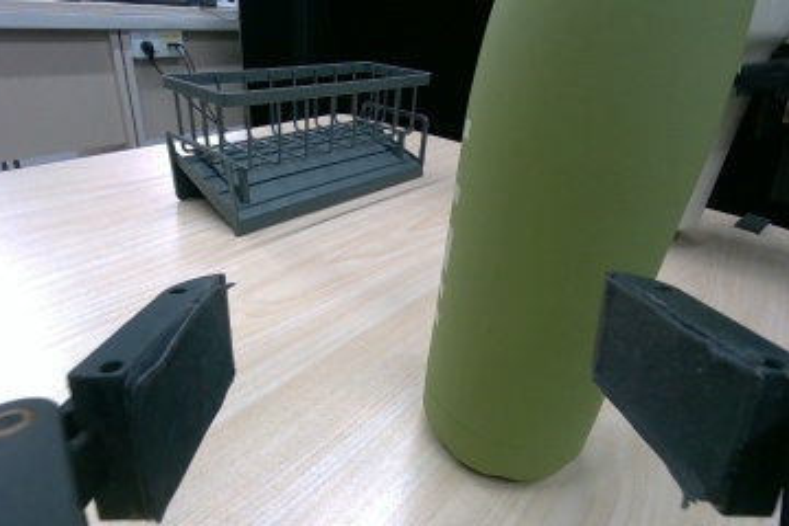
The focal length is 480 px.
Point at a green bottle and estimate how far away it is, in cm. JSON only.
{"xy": [603, 75], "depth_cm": 11.2}
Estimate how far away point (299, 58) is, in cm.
156.2
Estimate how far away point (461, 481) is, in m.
0.185
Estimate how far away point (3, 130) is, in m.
1.360
